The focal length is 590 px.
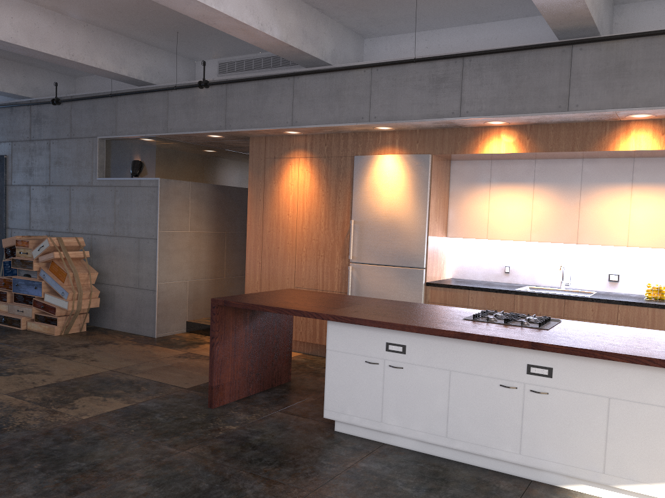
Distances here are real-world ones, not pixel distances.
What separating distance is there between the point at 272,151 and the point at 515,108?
10.6 feet

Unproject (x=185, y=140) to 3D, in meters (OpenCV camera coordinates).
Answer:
(-2.04, -1.52, 8.32)

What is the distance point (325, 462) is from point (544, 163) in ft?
13.2

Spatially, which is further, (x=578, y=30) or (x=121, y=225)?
(x=121, y=225)

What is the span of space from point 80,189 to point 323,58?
14.2ft

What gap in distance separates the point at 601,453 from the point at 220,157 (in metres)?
7.06

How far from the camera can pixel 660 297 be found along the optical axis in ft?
18.0

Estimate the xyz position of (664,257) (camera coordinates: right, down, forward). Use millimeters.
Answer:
(3384, 90, 5858)

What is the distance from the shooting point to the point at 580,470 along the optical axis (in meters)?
3.61

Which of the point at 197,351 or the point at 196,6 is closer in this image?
the point at 196,6

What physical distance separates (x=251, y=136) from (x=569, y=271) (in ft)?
13.8

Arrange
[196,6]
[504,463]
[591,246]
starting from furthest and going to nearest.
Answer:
[591,246]
[196,6]
[504,463]

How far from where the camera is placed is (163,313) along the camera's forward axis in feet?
26.5

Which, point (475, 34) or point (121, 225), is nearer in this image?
point (475, 34)

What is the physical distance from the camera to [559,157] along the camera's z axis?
238 inches

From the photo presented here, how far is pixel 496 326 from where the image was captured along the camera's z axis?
415cm

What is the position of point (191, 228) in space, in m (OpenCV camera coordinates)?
(-1.99, -0.29, 8.44)

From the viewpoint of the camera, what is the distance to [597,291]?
6.19 m

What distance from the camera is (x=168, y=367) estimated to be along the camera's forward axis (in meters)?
6.47

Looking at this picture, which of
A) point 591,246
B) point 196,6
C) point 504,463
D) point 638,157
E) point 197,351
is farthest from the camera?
point 197,351

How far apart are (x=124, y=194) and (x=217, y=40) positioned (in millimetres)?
2447

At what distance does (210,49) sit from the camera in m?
8.25

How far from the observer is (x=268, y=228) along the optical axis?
7.56 m
